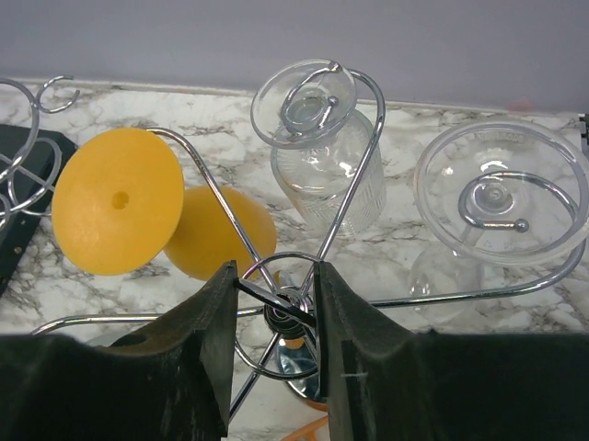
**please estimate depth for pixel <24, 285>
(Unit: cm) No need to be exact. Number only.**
55

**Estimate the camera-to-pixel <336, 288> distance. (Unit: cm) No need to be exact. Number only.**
10

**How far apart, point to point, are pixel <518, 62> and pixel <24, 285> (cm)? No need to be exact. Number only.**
79

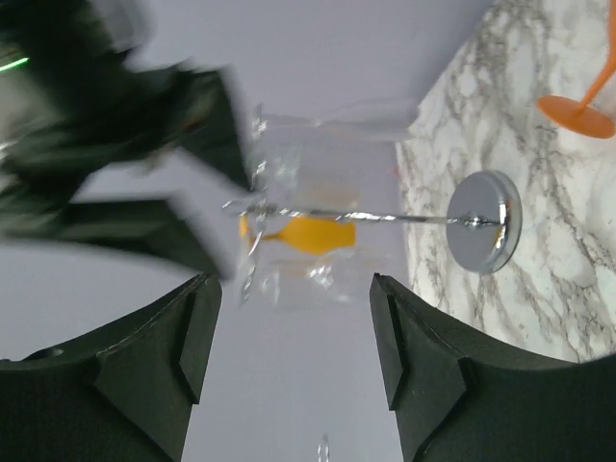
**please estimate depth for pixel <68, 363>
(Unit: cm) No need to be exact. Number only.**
6

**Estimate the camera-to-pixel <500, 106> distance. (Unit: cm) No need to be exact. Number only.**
52

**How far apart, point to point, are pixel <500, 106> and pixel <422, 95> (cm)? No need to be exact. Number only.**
29

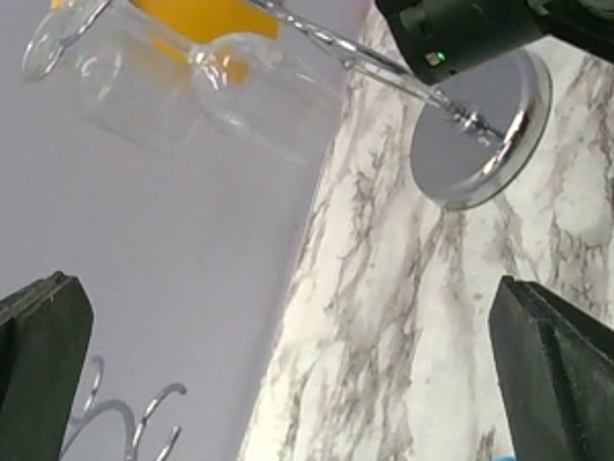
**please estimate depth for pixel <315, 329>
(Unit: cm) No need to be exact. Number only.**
78

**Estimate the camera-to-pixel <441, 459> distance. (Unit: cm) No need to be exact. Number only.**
57

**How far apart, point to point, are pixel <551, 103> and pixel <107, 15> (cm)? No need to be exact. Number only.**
34

